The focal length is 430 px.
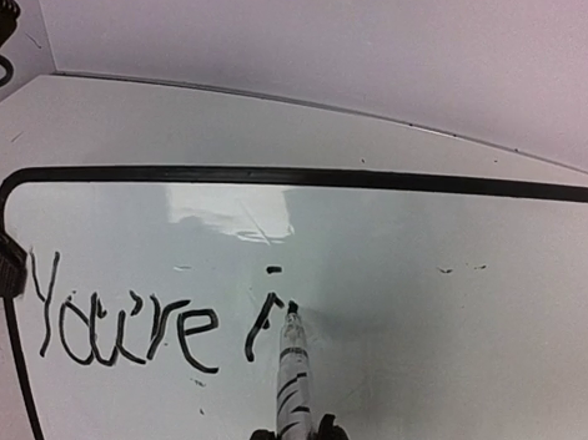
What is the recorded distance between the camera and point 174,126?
54.4cm

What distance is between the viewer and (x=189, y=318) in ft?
0.48

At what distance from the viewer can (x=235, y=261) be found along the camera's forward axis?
0.14m

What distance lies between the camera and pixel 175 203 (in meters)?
0.14

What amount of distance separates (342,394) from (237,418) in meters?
0.04

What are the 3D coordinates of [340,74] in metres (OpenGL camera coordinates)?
(0.065, 0.206, -0.583)

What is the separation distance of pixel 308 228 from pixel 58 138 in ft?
1.74

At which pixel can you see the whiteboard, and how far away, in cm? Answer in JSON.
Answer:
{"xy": [467, 343], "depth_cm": 14.1}

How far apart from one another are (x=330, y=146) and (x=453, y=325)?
38.3cm

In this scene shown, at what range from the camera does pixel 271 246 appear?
139mm

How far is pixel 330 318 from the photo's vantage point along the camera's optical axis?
0.469 feet

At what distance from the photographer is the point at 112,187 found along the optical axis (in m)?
0.14

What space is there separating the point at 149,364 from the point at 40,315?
5.1cm

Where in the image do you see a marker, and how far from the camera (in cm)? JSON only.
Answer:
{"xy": [292, 387], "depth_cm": 10.8}

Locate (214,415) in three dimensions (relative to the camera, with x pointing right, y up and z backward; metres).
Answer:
(-0.031, -0.076, -0.154)

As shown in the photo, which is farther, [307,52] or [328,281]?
[307,52]

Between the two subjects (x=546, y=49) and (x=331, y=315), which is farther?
(x=546, y=49)

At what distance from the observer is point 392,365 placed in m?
0.14

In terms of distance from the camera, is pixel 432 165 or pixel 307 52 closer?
pixel 432 165
